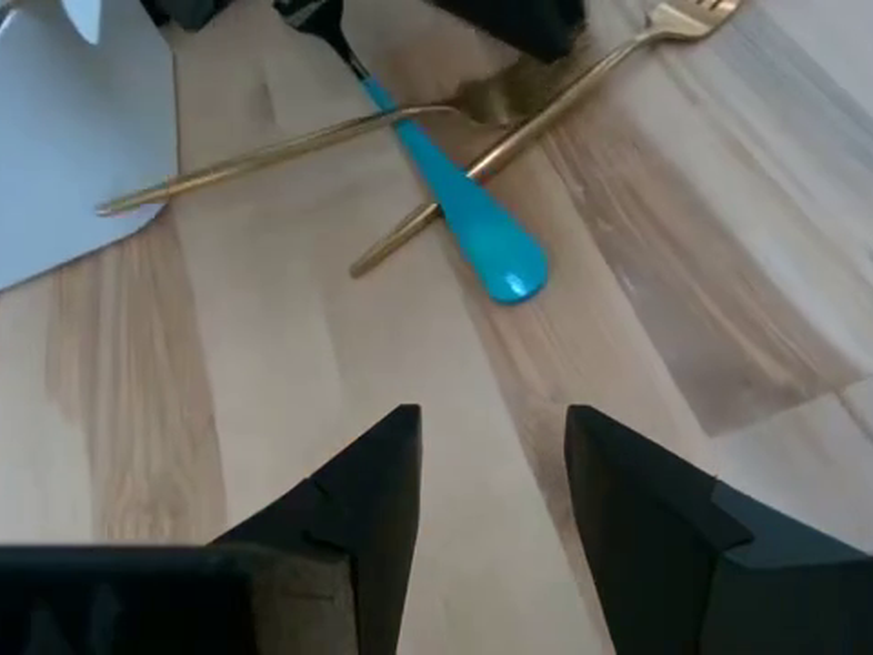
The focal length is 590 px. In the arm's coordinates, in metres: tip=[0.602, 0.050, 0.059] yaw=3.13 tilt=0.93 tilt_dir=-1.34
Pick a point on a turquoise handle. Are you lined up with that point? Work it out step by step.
Turquoise handle: pixel (468, 231)
Going straight down, the gripper lands at: (541, 495)
Gap right in the image: about -0.014 m
Gap up in the image: about 0.079 m
Image right, in the arm's axes = (cos(yaw), sin(yaw)) = (cos(3.13), sin(3.13)) = (-1.000, 0.012)
Image up, in the arm's axes = (-sin(yaw), cos(yaw)) = (-0.012, -1.000)
Move = gap right * image right + gap up * image up = -0.014 * (-1.000, 0.012) + 0.079 * (-0.012, -1.000) = (0.013, -0.079) m
Goal = tip + move = (0.602, 0.050) + (0.013, -0.079) = (0.615, -0.029) m
Distance to move = sqrt(0.013^2 + (-0.079)^2) = 0.080 m
Lined up (within 0.02 m)? 0.080 >= 0.02, so no
